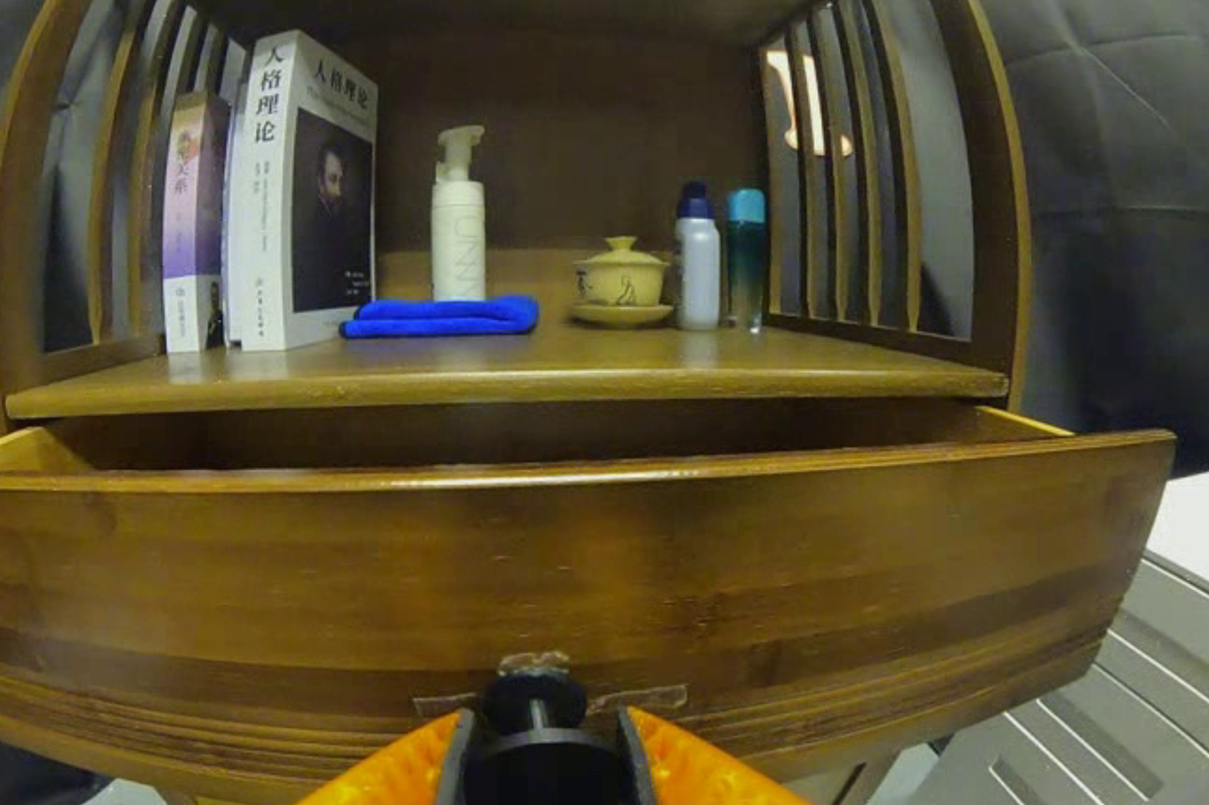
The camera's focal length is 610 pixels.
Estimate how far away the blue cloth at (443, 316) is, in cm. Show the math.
True size ≈ 13.8 cm
Edge pixels: (352, 319), (537, 314)
Apparent size = √((537 - 352)² + (319 - 314)²) = 185 px
Distance from the camera = focal length · true size / apparent size = 610 · 13.8 / 185 = 45.5 cm
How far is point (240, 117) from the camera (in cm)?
35.0
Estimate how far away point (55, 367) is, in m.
0.27
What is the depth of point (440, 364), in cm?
28.1
